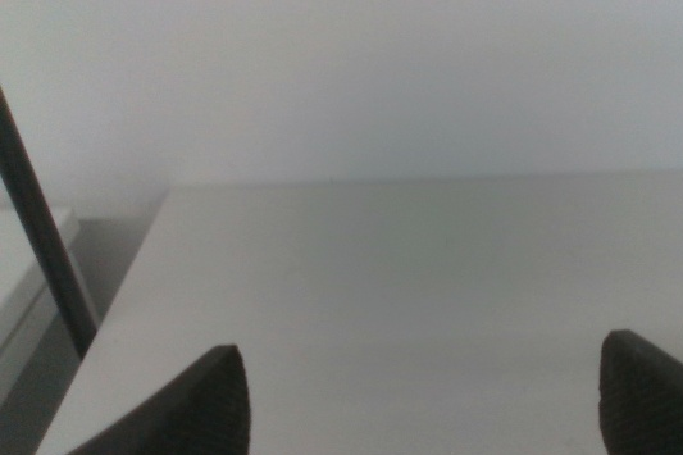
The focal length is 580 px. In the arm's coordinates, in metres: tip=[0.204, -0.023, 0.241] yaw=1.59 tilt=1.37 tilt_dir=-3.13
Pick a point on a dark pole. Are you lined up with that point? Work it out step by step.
Dark pole: pixel (45, 244)
Going straight down, the gripper lands: below the image
Gap right in the image: about -0.256 m
Gap up in the image: about 0.263 m
Image right, in the arm's axes = (cos(yaw), sin(yaw)) = (cos(1.59), sin(1.59)) = (-0.019, 1.000)
Image up, in the arm's axes = (-sin(yaw), cos(yaw)) = (-1.000, -0.019)
Move = gap right * image right + gap up * image up = -0.256 * (-0.019, 1.000) + 0.263 * (-1.000, -0.019) = (-0.258, -0.261) m
New position = tip + move = (0.204, -0.023) + (-0.258, -0.261) = (-0.054, -0.284) m
Length of the move = sqrt((-0.258)^2 + (-0.261)^2) = 0.367 m
Lined up (within 0.02 m)? 0.367 >= 0.02, so no
